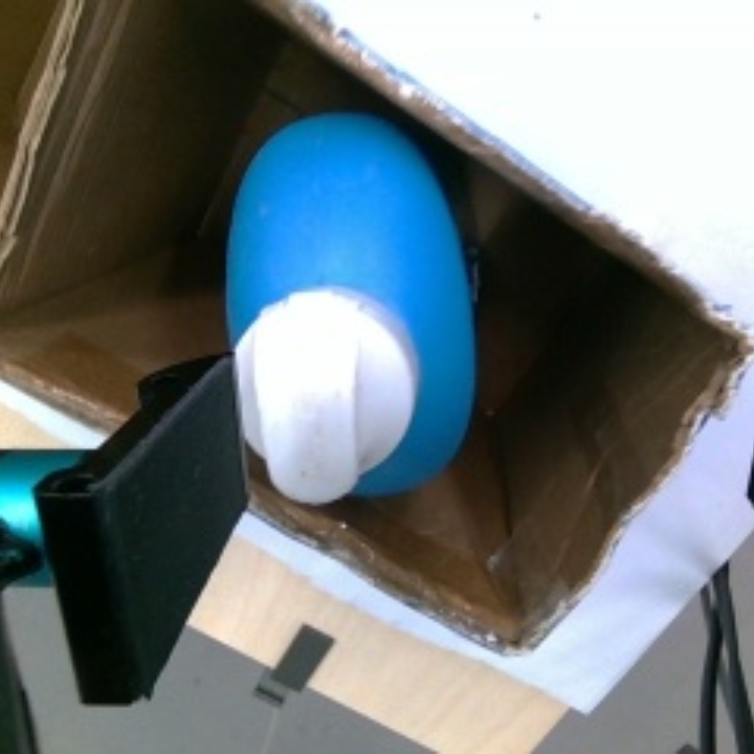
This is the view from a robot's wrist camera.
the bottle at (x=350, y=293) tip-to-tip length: 0.082 m.
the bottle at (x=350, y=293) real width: 0.049 m.
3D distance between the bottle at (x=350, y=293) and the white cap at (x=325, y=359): 0.017 m.
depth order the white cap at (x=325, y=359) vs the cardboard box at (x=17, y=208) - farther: The cardboard box.
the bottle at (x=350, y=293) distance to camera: 0.120 m.
